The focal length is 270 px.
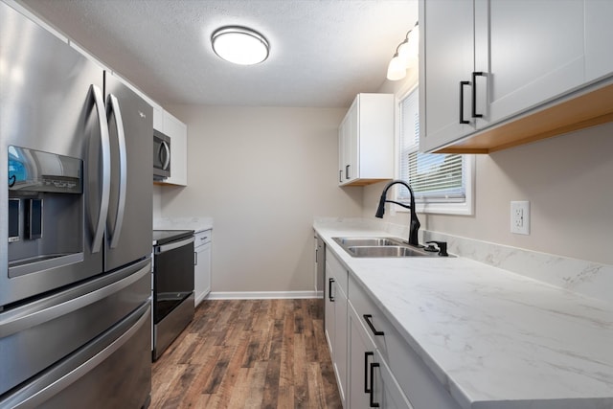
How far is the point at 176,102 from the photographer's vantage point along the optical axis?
10.8 ft

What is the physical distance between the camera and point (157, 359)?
203 cm

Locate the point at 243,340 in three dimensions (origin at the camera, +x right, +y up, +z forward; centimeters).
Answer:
(-54, -118, 235)

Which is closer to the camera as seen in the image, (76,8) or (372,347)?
(372,347)

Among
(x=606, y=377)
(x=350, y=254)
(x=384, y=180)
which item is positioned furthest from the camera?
(x=384, y=180)

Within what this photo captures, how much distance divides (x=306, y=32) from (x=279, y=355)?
240 centimetres

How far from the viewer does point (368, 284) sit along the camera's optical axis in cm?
93

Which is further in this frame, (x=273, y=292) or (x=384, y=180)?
(x=273, y=292)

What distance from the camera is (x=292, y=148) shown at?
3.44m

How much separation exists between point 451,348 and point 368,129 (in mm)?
2106

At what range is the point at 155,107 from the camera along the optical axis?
2572 millimetres

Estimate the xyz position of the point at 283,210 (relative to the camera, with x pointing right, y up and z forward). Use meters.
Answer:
(-0.29, -0.07, 3.44)

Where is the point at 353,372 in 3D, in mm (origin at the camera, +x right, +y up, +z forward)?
(213, -753, 1219)

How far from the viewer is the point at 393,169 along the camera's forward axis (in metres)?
2.41

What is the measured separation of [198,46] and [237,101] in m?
1.13

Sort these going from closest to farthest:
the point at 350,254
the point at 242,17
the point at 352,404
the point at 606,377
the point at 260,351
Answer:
the point at 606,377, the point at 352,404, the point at 350,254, the point at 242,17, the point at 260,351

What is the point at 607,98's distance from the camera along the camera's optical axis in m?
0.61

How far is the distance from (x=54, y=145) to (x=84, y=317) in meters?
0.62

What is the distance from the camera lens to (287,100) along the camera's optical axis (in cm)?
319

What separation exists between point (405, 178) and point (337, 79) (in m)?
1.19

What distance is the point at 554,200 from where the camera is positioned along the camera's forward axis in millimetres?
914

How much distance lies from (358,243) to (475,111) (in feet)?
4.69

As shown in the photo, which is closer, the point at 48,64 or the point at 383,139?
the point at 48,64
